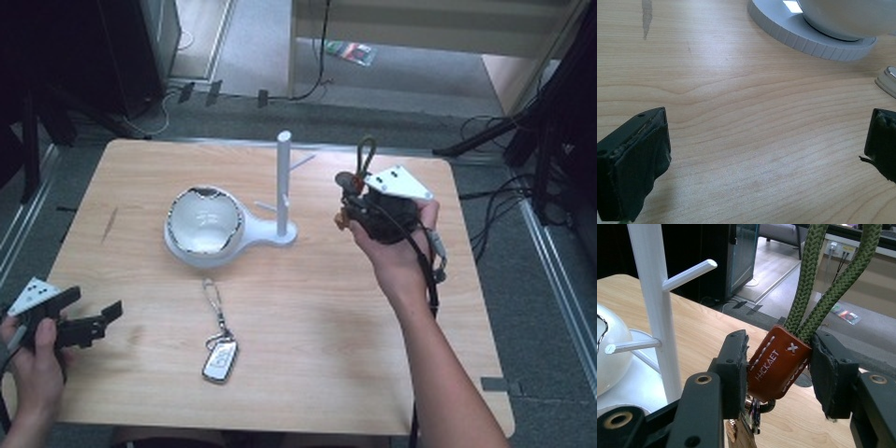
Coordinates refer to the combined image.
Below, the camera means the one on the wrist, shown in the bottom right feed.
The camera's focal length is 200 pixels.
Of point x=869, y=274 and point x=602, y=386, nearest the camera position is point x=602, y=386.
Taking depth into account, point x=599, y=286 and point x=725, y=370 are 57.0 cm apart.
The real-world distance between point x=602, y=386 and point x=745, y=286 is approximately 187.2 cm.
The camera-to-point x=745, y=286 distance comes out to 202.9 cm.
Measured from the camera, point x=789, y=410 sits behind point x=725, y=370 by 22.5 cm.
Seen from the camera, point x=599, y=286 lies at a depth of 50.9 cm.
